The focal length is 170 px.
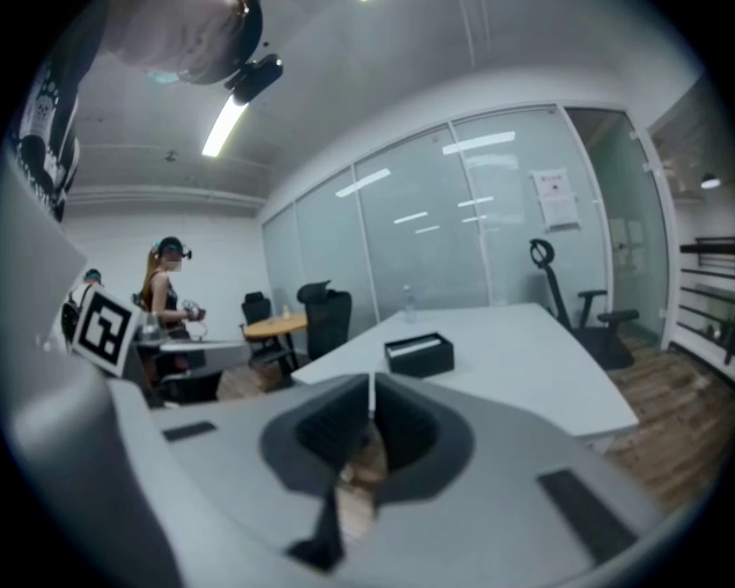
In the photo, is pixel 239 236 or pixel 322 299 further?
pixel 239 236

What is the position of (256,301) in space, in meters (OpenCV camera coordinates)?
(-1.968, 0.140, 2.788)

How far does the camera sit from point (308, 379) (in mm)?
584

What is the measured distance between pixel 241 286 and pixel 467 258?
3.363 meters

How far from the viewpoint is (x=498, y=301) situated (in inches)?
46.68

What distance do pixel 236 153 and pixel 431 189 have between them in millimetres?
3124

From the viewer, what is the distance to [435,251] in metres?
1.403

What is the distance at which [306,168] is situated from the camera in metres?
2.071

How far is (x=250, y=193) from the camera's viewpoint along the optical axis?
2.755 m

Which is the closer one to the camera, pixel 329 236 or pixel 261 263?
pixel 329 236

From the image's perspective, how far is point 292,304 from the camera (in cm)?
265.8

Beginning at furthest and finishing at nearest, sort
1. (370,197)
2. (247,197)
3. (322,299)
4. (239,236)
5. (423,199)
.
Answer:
(239,236) > (247,197) > (370,197) > (423,199) > (322,299)

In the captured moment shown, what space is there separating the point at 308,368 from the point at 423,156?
1832mm

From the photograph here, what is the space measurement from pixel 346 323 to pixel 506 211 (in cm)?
145.7

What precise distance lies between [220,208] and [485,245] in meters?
3.986

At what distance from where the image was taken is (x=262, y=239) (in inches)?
116.39

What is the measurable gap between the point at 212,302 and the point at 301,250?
1.777 meters

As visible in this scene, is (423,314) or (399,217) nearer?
(423,314)

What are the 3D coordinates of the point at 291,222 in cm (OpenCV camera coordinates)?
(-114.8, -106.0, 237.2)

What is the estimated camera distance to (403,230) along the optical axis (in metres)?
1.525

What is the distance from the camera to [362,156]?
1.577 metres

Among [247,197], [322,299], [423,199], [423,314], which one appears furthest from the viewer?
[247,197]

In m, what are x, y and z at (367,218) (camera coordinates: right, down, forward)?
(-0.002, -0.783, 1.700)
